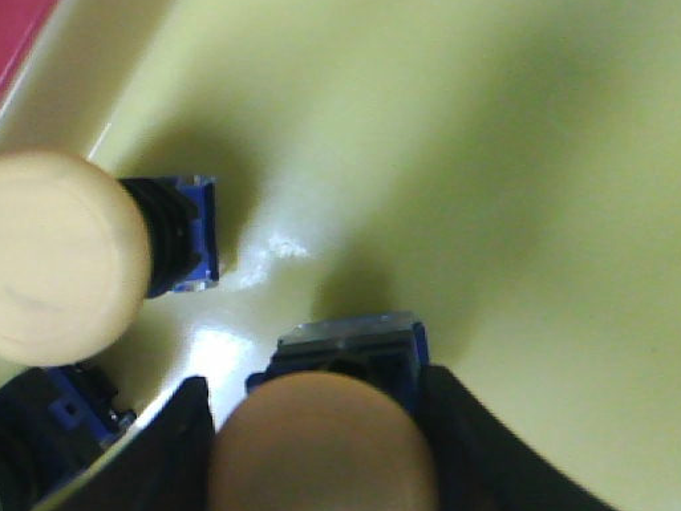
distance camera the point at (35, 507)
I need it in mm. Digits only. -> 149
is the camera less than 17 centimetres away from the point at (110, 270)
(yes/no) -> yes
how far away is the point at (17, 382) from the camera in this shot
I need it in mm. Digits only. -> 159
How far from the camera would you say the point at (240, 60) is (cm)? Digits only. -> 18.3
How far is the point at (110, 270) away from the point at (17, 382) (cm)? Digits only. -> 6.8
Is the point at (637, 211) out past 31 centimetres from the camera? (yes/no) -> no
